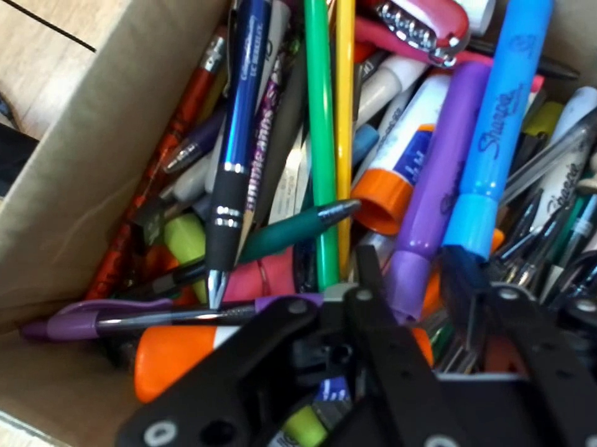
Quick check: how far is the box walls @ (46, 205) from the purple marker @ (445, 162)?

14.2 centimetres.

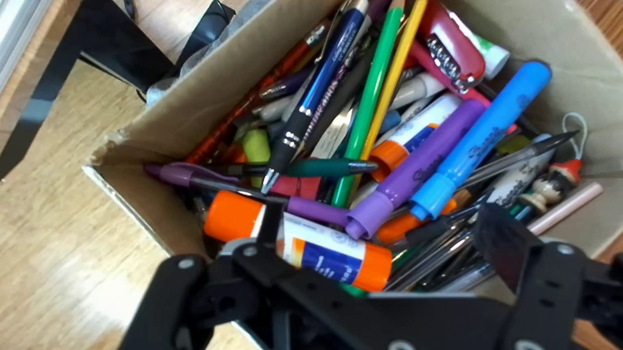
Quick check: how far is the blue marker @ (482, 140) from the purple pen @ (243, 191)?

14.2 centimetres.

